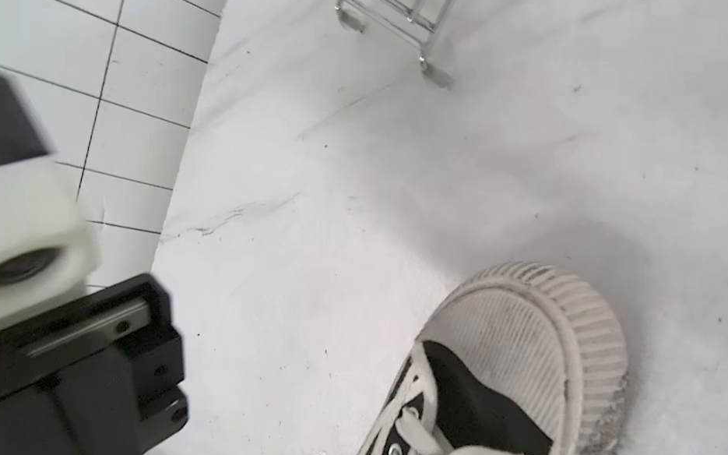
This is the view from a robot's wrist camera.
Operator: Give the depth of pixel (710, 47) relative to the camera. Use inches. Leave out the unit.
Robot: 7.7
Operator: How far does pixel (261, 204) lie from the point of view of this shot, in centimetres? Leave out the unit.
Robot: 46.9
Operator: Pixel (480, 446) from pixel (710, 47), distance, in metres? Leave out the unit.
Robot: 0.164
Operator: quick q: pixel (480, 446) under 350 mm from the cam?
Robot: yep
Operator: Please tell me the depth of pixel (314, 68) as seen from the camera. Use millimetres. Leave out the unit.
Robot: 440
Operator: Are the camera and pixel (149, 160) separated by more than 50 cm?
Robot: yep
